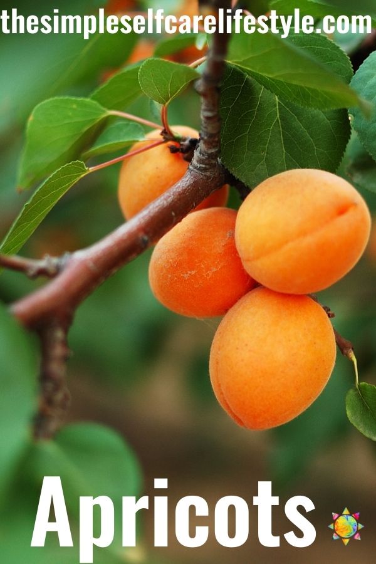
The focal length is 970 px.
Q: The tree branch near x=144, y=222: how wide (centimeters)? Reply in plain English.
A: Around 1.1 cm across.
Q: How long is the leaf stem near x=125, y=156 at its longest point (centimeters)? Reply in plain English.
A: It measures roughly 2.9 cm.
Q: Of the brown branch near x=52, y=380 and the apricot near x=271, y=358, which sits deeper in the scene? Reply in plain English.
A: The brown branch.
Q: What would you say the width of the apricot near x=271, y=358 is (centimeters)? Reply in plain English.
A: I'd put it at 4.7 cm.
